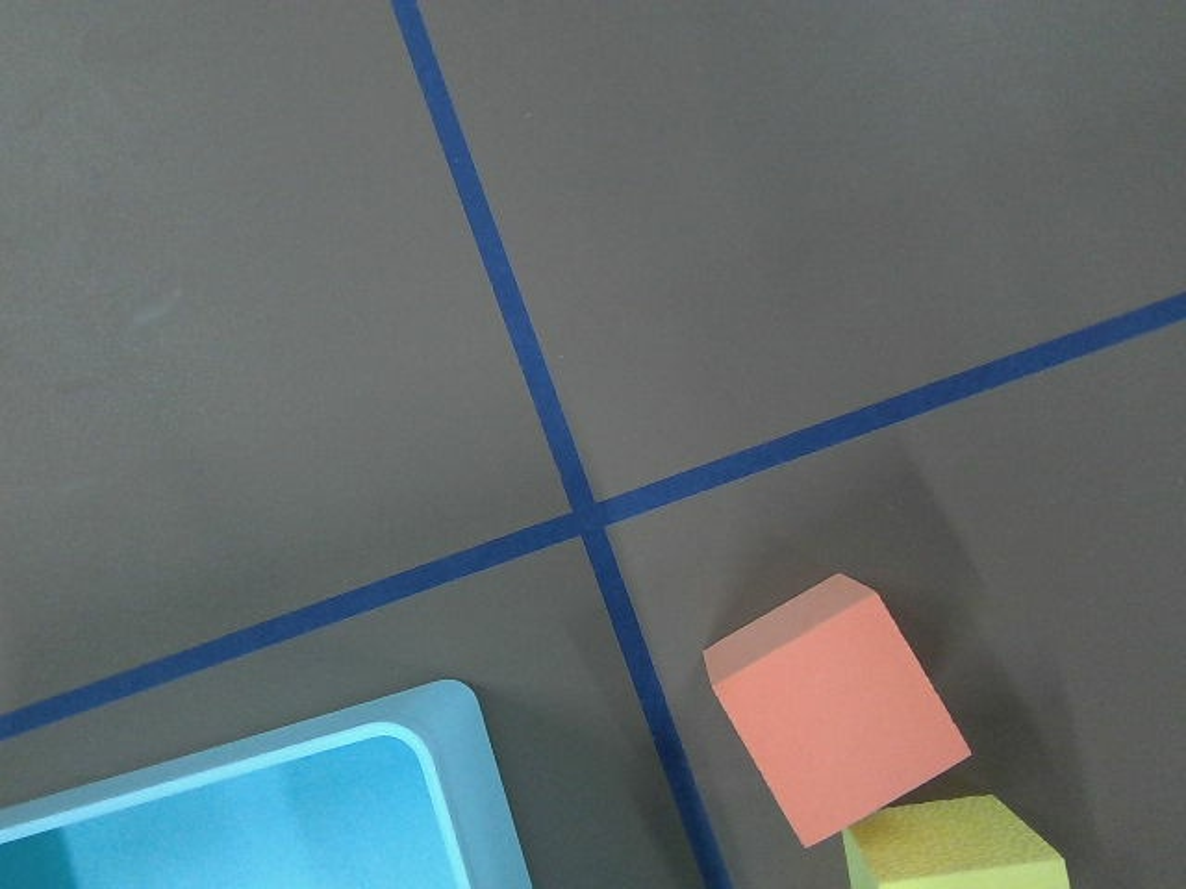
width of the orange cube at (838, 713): 6 cm
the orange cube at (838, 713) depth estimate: 29 cm
